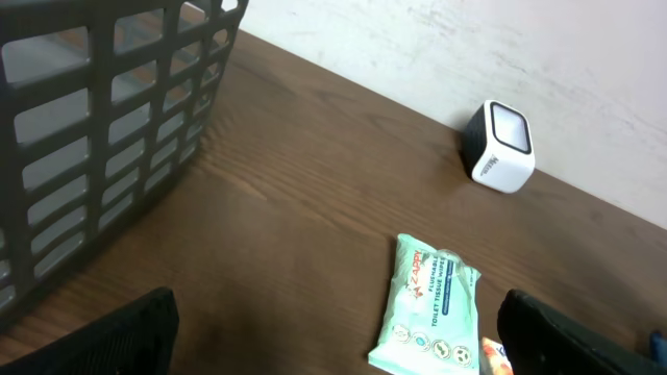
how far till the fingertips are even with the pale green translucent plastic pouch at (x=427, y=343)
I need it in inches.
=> 4.1 inches
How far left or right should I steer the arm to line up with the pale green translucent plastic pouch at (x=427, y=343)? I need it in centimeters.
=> right: 6.9 centimeters
